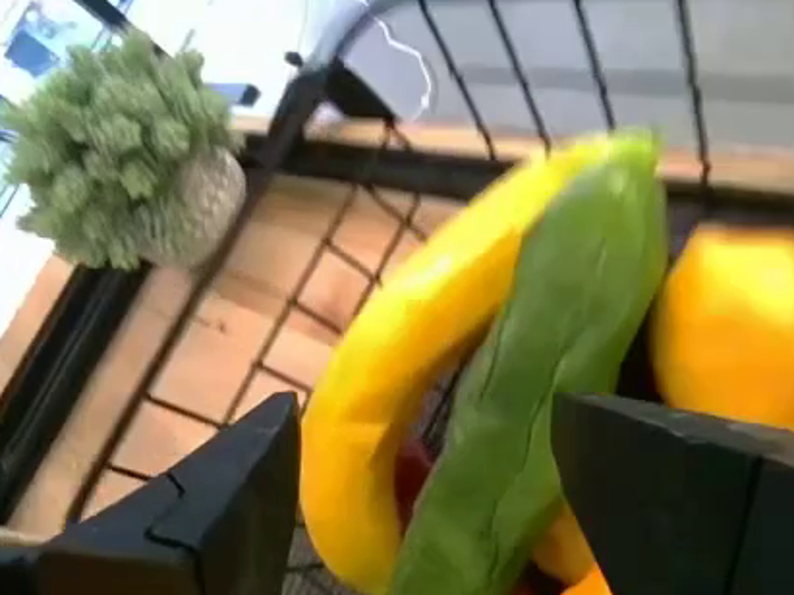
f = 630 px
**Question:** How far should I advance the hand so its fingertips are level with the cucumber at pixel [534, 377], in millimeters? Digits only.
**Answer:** 41

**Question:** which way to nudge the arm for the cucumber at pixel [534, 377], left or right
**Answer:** right

